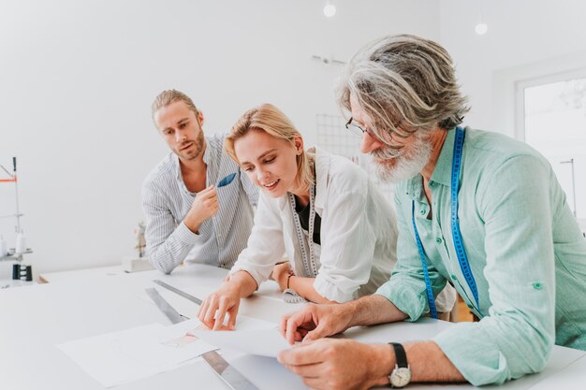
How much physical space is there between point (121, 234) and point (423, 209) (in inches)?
88.2

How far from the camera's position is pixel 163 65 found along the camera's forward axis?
2.97 meters

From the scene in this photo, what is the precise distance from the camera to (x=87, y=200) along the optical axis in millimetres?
2711

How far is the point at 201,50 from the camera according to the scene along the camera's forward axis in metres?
3.17

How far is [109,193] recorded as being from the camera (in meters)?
2.79

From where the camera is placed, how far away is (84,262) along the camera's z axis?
106 inches

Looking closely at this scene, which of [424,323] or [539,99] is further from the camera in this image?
[539,99]

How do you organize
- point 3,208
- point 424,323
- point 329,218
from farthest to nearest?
1. point 3,208
2. point 329,218
3. point 424,323

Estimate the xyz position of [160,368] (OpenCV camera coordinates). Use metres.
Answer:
(-0.26, 0.34, 0.88)

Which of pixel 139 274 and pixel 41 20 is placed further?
pixel 41 20

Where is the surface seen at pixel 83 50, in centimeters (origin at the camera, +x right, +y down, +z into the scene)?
(-123, -85, 269)

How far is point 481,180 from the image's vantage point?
88cm

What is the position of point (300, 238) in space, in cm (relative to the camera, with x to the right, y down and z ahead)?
(3, 14, 147)

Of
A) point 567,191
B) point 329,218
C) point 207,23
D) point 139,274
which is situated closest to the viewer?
point 329,218

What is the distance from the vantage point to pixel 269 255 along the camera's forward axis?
59.6 inches

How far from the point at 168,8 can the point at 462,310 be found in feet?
9.98

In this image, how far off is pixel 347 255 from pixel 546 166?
22.3 inches

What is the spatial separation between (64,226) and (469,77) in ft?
11.9

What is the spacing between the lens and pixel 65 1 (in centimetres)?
265

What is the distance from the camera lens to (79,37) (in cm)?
268

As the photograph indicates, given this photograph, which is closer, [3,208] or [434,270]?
[434,270]

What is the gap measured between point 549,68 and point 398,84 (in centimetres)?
358

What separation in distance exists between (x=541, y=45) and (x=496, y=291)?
3678mm
